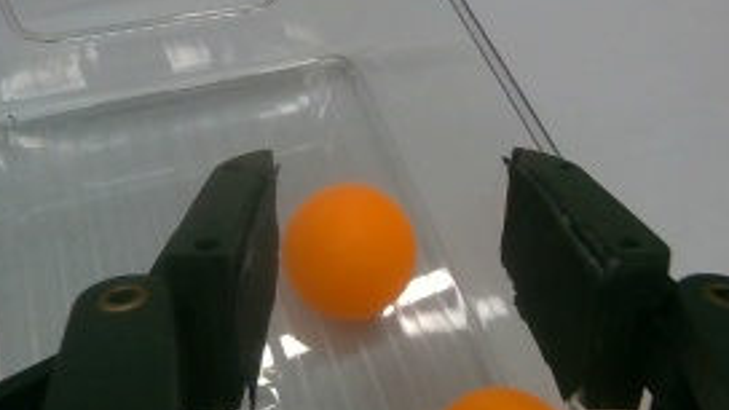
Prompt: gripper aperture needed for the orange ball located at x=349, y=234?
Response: Somewhere near 39 mm.

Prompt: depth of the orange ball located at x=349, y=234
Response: I'd say 165 mm.

